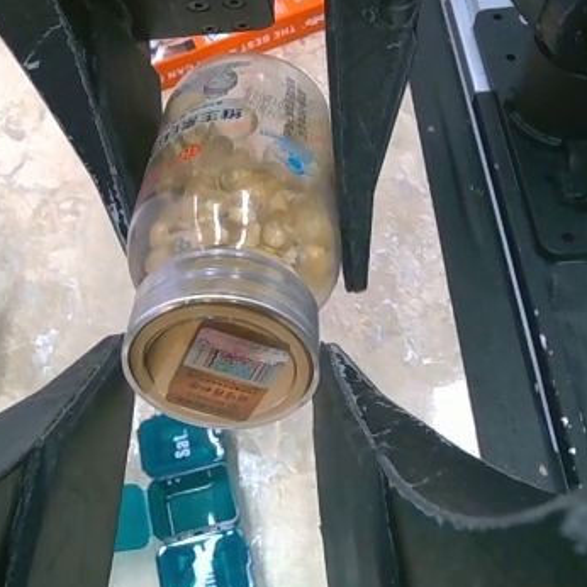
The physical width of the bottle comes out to 5 cm.
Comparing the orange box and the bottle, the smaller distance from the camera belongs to the bottle.
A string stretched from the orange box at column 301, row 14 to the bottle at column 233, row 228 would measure 36 cm.
